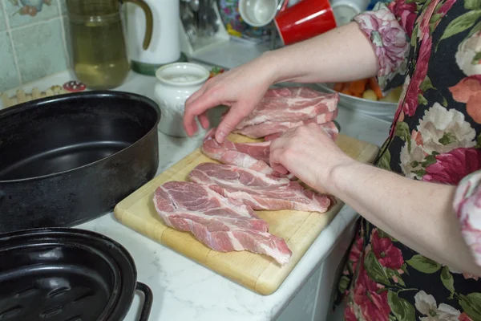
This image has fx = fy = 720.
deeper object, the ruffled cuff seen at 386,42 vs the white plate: the white plate
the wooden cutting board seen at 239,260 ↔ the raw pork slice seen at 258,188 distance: 15.5cm
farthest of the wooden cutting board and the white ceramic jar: the white ceramic jar
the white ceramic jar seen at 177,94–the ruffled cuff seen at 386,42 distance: 38.0cm
